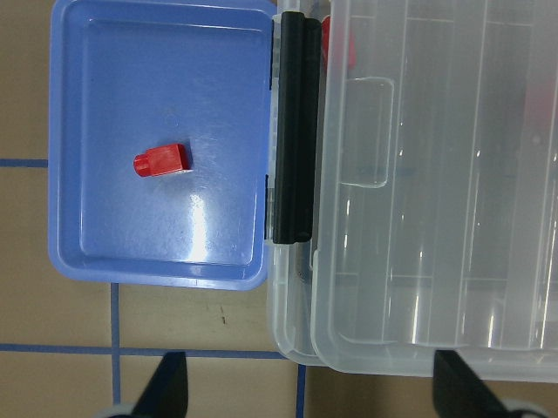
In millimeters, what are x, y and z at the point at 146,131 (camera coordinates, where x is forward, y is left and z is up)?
(487, 165, 94)

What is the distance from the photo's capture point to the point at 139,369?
0.52 m

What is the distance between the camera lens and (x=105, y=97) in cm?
48.4

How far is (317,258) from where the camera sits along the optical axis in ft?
1.05

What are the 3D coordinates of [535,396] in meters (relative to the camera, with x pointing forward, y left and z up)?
(0.521, -0.329, -0.245)

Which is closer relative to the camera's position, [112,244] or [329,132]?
[329,132]

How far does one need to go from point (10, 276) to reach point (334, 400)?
44.0 centimetres

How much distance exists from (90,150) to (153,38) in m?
0.15

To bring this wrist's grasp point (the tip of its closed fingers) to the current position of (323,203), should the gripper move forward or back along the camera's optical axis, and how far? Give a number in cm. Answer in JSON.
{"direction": "forward", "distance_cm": 15.6}

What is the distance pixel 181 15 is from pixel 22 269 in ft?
1.21

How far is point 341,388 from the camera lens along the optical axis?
51.8 cm

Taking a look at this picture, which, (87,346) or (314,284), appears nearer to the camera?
(314,284)

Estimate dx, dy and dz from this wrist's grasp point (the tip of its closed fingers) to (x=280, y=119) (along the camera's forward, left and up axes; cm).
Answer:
(15.6, 1.4, 12.8)

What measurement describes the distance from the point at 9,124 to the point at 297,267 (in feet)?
1.34

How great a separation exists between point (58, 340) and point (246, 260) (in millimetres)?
263

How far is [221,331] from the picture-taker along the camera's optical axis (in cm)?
51.1

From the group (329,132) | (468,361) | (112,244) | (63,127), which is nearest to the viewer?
(329,132)

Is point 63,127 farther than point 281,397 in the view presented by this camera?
No

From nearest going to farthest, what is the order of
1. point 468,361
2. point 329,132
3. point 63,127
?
point 329,132 < point 468,361 < point 63,127

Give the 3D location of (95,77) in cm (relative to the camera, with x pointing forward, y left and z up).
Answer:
(48.2, 22.4, 15.7)

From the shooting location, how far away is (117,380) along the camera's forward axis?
52.0 cm

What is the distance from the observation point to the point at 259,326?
20.06 inches

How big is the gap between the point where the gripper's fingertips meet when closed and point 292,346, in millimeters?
184

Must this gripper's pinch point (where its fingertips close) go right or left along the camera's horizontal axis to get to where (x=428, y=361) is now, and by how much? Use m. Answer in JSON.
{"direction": "right", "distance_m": 0.107}

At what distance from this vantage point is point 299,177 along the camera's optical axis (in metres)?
0.32

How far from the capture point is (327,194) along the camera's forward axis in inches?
12.38

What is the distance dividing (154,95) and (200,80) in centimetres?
5.8
